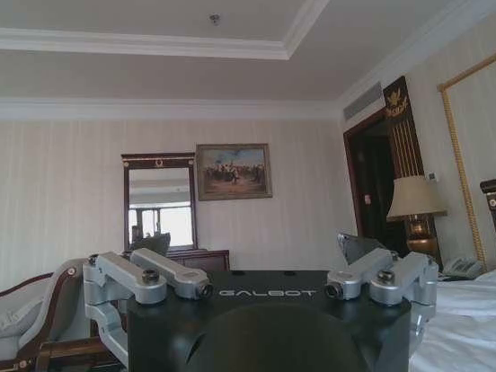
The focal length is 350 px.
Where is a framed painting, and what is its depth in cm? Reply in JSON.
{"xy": [233, 170], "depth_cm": 377.4}
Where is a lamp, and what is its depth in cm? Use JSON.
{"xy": [415, 199], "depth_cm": 260.3}
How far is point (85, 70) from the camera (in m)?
2.985
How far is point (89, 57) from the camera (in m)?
2.804
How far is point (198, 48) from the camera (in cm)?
291.3
